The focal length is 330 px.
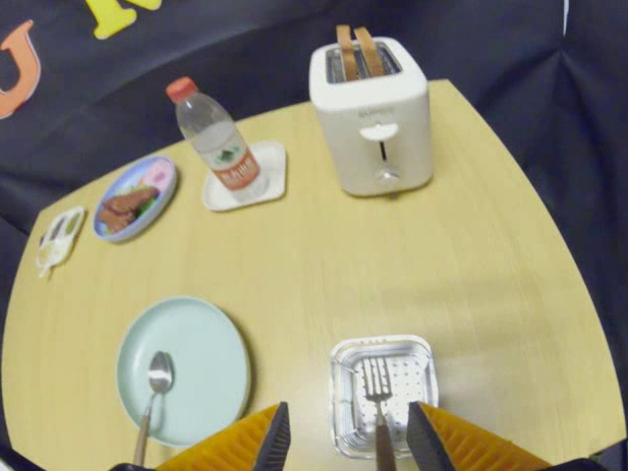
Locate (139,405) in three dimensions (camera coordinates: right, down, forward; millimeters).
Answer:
(-229, 233, 313)

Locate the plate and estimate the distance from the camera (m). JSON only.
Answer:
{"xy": [185, 368], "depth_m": 0.338}

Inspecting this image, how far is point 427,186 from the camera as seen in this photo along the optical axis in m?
0.412

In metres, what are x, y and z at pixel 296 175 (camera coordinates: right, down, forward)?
(-0.027, -0.104, 0.490)

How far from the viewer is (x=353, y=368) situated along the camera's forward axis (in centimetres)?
27.1

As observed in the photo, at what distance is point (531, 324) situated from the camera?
0.270 metres

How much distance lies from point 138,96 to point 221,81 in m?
0.200

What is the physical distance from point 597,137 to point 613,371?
1.964ft

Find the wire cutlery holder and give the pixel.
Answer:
(384, 392)

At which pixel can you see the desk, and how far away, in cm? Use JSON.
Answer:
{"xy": [462, 290], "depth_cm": 31.7}

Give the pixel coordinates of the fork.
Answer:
(384,434)

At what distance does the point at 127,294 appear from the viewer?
439 mm

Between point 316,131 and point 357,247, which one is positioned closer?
point 357,247

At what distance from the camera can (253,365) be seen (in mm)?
325

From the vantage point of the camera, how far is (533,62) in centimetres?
52.6

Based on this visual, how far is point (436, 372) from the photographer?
27.2 cm

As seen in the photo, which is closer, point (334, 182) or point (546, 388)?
point (546, 388)

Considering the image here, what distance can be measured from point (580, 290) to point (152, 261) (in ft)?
1.914

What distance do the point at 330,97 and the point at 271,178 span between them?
21.1cm

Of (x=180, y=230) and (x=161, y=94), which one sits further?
(x=161, y=94)

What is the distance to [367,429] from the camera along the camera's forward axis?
0.760ft
